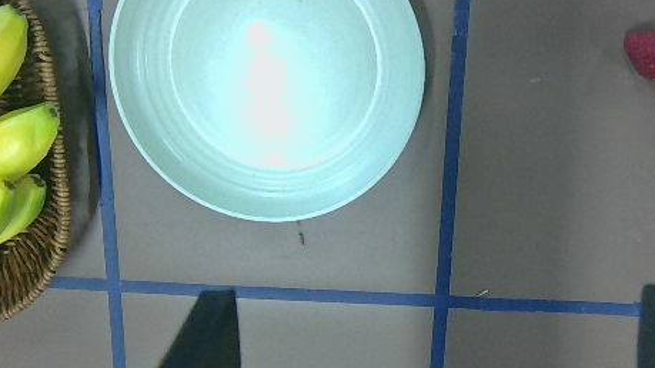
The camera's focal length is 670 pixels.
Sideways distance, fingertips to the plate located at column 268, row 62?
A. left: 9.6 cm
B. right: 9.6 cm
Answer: A
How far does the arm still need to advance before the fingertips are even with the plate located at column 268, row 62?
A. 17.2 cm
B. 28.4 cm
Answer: B
